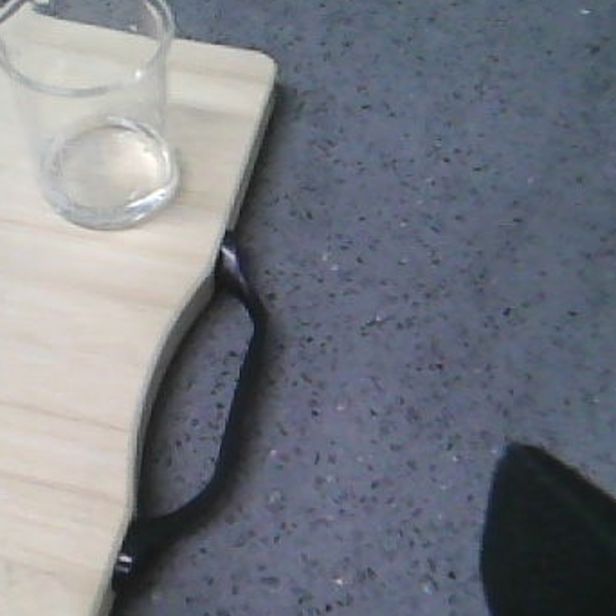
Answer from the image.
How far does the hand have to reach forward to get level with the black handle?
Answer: Still 3.3 inches.
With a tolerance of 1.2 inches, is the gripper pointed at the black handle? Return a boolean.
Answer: False
